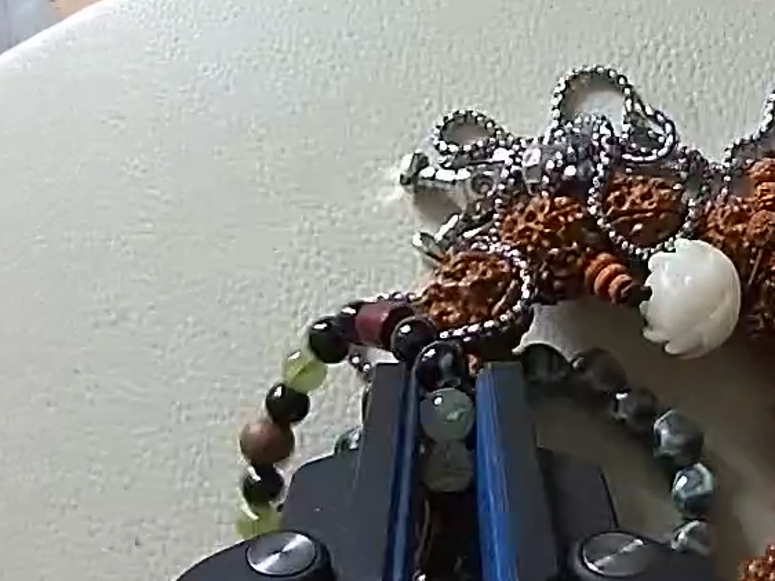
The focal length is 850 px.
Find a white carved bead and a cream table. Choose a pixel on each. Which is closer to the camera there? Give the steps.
White carved bead: at (694, 298), depth ≈ 13.1 cm
Cream table: at (48, 204), depth ≈ 18.0 cm
Comparison: 13.1 < 18.0
Closer: white carved bead
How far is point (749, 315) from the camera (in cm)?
13.9
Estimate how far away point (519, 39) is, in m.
0.18
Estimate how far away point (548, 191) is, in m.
0.15
